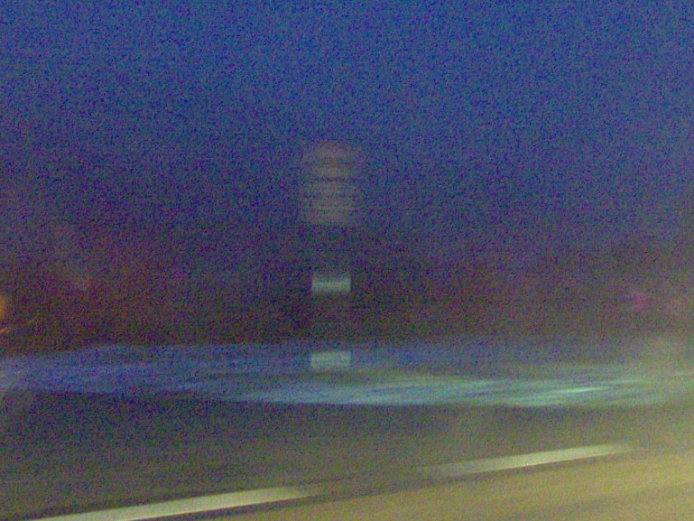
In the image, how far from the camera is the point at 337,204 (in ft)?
40.1

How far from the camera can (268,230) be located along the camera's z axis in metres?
12.1

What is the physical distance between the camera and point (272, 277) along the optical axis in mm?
23469

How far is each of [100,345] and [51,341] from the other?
3.79 ft

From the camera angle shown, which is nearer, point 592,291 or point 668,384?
point 668,384

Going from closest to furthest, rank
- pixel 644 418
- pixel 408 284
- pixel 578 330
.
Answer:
pixel 644 418
pixel 578 330
pixel 408 284

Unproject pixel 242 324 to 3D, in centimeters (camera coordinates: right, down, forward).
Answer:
(-252, 150, 2154)

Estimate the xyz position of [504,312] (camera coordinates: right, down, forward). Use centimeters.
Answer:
(461, 148, 2600)

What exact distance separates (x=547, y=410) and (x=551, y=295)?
1806cm

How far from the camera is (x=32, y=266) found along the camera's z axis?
20754 millimetres

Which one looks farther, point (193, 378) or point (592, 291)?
point (592, 291)

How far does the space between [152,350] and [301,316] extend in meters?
8.87

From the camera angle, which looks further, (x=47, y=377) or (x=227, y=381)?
(x=47, y=377)

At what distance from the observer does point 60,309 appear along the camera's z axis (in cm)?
2028

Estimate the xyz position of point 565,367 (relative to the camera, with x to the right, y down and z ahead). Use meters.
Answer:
(3.15, 1.48, 12.76)

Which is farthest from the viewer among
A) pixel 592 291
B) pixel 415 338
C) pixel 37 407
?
pixel 592 291

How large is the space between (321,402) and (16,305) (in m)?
12.2

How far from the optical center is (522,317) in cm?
2623

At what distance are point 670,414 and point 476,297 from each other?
18.4 m

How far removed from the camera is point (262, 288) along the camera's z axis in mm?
23174

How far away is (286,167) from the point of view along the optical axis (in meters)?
12.1

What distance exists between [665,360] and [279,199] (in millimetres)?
6445

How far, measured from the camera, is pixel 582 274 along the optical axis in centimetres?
3081
